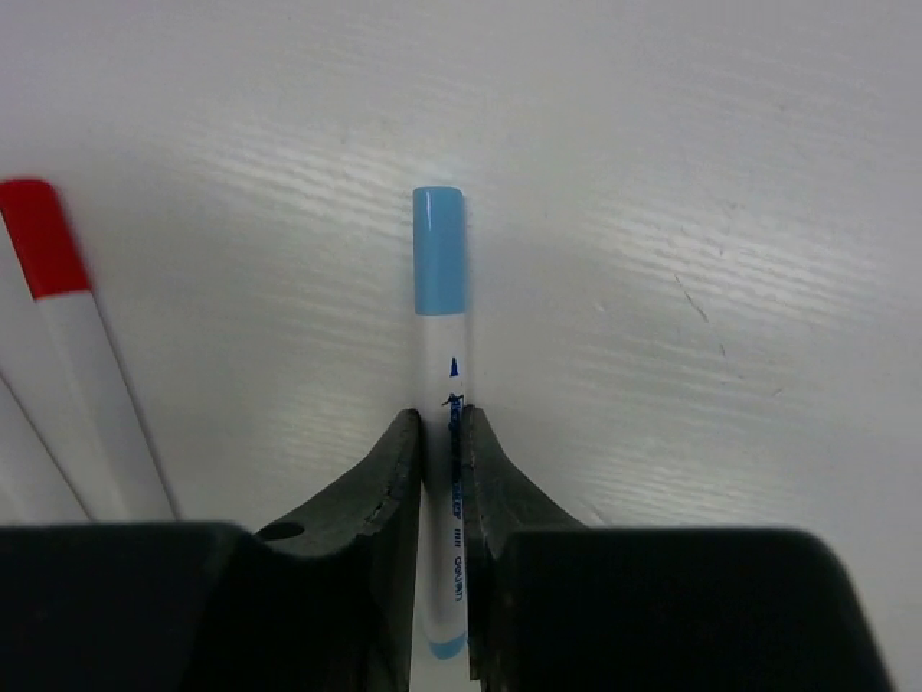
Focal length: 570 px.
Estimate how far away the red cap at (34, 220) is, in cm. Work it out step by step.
Real span ≈ 2.9 cm
Endpoints: (19, 179), (61, 293)
Apparent span = sqrt((61 - 19)^2 + (293 - 179)^2) = 121 px
Distance from the camera = focal length * real span / apparent span = 570 * 2.9 / 121 = 13.7 cm
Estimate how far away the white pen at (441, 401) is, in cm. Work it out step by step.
Real span ≈ 12.3 cm
Endpoints: (439, 187), (445, 657)
Apparent span = sqrt((445 - 439)^2 + (657 - 187)^2) = 470 px
Distance from the camera = focal length * real span / apparent span = 570 * 12.3 / 470 = 14.9 cm
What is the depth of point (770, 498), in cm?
15.0
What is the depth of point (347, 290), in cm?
14.5
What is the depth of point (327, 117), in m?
0.139
